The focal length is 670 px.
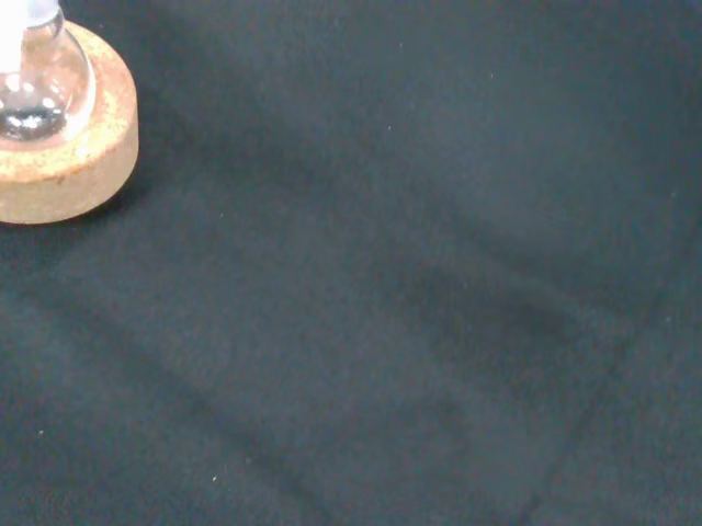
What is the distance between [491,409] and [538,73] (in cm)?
19.4

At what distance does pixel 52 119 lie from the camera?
0.23 metres

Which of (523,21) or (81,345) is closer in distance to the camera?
(81,345)

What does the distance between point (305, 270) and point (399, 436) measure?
0.247 ft

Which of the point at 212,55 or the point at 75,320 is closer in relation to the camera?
the point at 75,320

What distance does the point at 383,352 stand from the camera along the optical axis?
0.26 meters

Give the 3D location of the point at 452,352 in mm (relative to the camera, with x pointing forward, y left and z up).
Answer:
(273, -40, -36)

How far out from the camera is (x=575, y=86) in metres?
0.37

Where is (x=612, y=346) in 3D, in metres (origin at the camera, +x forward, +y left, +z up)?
(0.297, -0.114, -0.037)

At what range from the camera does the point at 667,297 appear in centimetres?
31.8

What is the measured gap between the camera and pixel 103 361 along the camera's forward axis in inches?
9.20

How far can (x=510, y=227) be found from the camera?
0.31 meters

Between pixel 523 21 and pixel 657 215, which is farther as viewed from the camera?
pixel 523 21

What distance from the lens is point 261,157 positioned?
0.29 m

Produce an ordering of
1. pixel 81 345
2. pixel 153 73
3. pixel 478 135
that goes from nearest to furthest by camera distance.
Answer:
pixel 81 345 → pixel 153 73 → pixel 478 135

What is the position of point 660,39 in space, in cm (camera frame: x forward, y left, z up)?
(41.0, -18.6, 13.6)

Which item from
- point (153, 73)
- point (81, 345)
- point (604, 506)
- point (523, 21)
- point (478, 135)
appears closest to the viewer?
point (81, 345)

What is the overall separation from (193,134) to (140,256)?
0.06 m

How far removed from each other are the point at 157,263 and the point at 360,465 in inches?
4.20

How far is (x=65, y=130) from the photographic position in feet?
0.77

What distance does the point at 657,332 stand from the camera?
307 mm

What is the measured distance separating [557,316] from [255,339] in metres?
0.13

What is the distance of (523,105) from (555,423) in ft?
0.55
